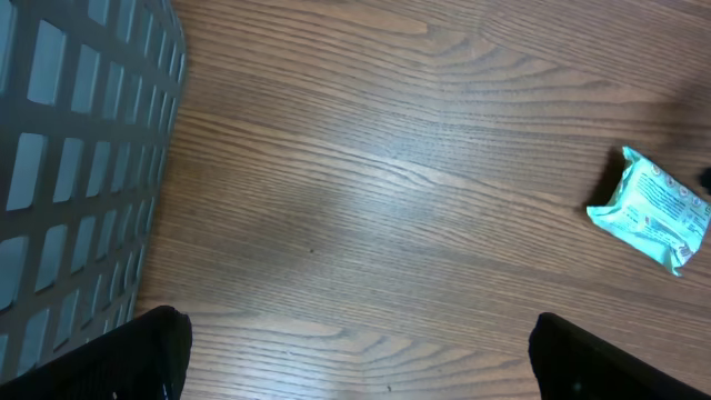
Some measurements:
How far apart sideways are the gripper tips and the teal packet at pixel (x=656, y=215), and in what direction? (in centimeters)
Right by 27.8 centimetres
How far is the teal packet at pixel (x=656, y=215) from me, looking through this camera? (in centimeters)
~33.2 centimetres
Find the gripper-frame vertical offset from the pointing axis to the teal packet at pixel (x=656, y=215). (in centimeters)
Down by 8.5 centimetres
